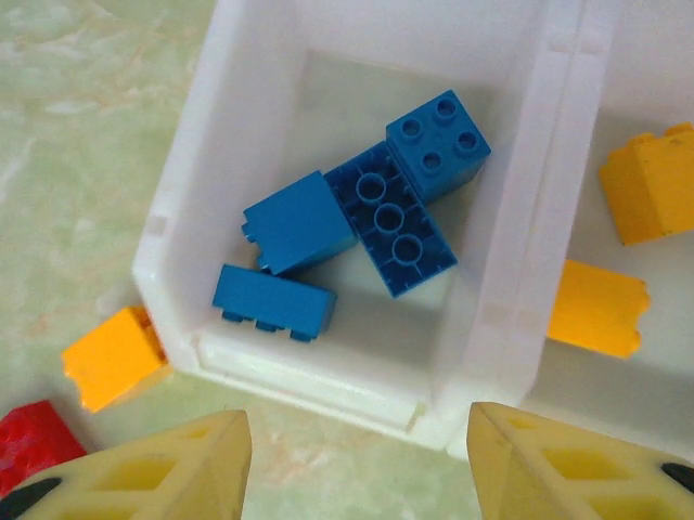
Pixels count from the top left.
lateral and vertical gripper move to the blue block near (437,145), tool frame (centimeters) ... 3.4 right, 4.3 up
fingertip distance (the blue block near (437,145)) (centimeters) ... 11.9
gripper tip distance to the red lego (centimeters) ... 19.0
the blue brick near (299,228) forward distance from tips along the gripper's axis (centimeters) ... 10.0
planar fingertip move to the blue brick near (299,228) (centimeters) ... 2.3 left, 0.9 up
